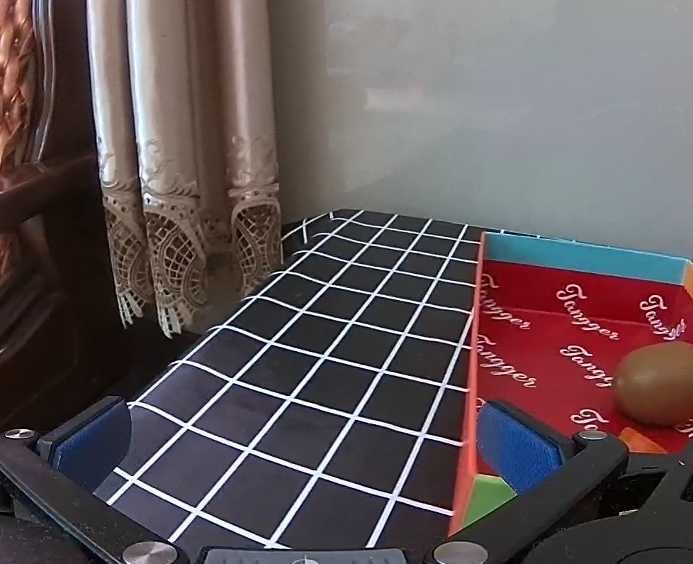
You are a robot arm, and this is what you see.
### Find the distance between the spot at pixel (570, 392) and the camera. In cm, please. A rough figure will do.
about 30 centimeters

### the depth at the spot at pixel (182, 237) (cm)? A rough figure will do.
about 56 centimeters

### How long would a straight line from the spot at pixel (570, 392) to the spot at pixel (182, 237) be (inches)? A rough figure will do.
about 17 inches

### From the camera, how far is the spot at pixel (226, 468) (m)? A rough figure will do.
about 0.24 meters

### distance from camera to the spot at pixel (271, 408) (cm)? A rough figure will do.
about 29 centimeters

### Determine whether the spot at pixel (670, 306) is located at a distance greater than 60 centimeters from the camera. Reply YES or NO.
NO

